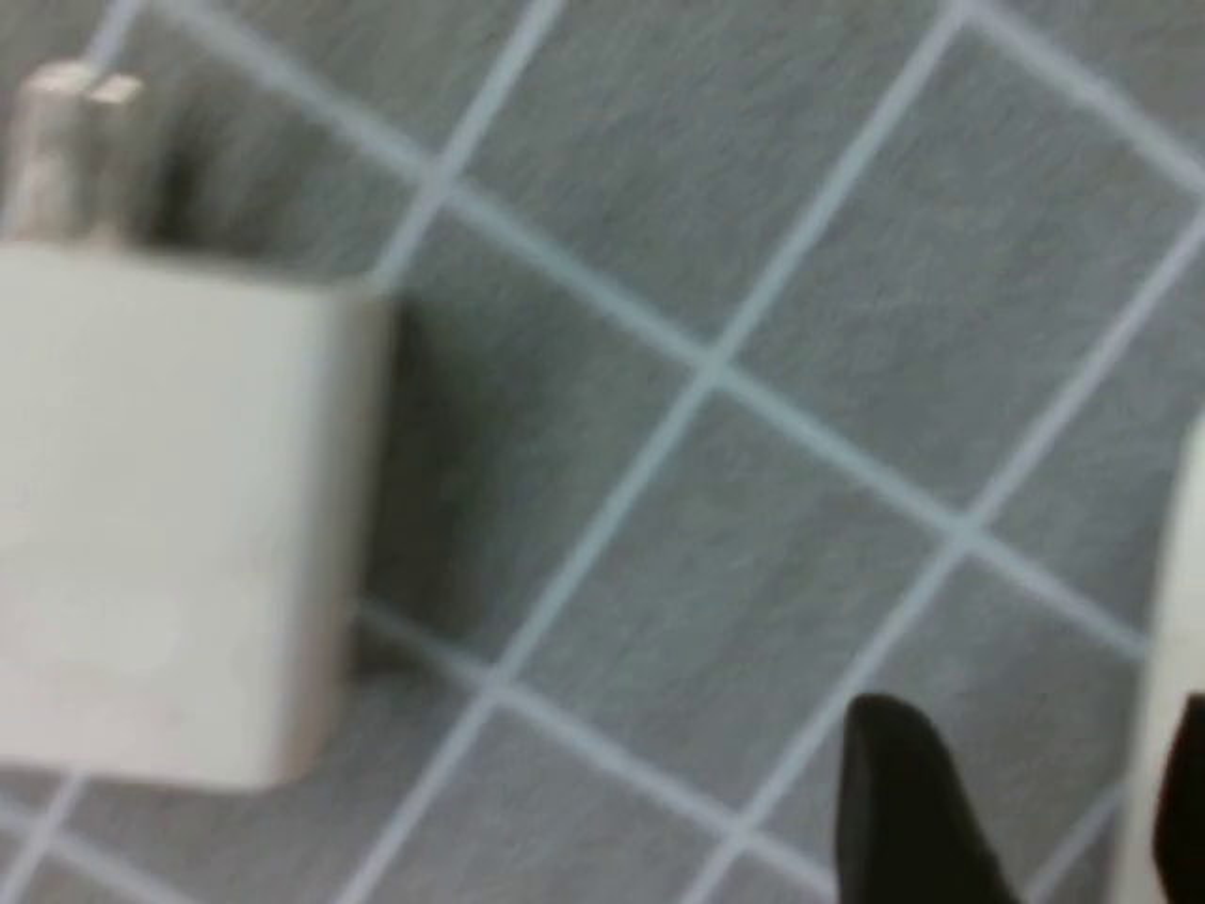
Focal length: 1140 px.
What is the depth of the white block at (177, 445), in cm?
11.6
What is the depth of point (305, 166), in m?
0.14
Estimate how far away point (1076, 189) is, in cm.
13.7
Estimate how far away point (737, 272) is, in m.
0.14
